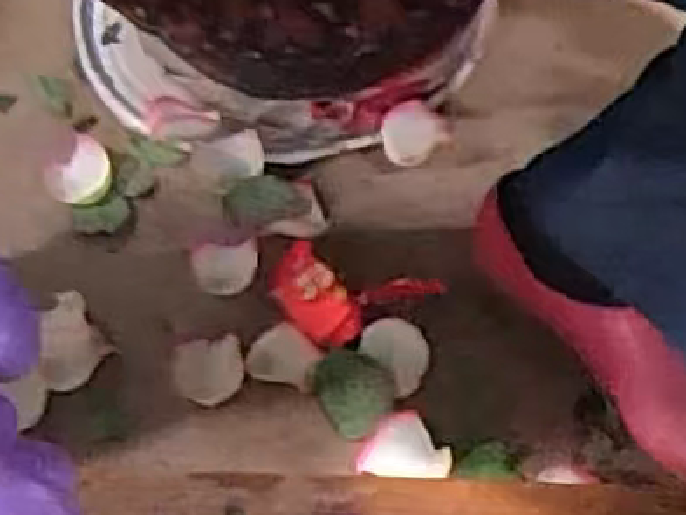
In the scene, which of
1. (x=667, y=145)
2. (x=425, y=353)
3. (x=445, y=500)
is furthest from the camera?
(x=425, y=353)

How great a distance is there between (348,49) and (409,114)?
0.158 m

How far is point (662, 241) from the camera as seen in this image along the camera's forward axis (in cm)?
55.2

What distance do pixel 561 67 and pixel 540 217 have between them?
25.0cm

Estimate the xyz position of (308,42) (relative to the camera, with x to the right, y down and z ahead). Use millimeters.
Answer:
(-18, -113, 646)

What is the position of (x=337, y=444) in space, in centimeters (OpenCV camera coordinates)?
(-0.3, 10.6, 68.8)

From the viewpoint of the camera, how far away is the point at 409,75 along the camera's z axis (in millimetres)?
812

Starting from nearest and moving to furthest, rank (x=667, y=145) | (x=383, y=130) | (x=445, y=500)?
1. (x=667, y=145)
2. (x=445, y=500)
3. (x=383, y=130)

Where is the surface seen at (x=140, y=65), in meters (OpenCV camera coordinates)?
(-0.142, -0.134, 0.860)

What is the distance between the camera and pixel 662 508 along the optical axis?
2.024 ft

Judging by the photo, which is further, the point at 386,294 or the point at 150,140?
the point at 150,140

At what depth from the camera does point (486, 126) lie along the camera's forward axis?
819mm

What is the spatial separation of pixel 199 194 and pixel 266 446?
0.183m

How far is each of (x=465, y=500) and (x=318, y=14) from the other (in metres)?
0.261

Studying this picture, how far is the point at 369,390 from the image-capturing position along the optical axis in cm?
69.5

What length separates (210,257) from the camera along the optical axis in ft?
2.473

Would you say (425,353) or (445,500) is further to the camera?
(425,353)

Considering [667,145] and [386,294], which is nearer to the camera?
[667,145]

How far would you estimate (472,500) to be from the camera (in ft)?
2.009

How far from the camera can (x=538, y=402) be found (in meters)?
0.687

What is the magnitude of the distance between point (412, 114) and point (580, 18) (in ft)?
0.473

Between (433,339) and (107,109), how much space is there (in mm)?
294

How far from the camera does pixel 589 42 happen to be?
33.23 inches
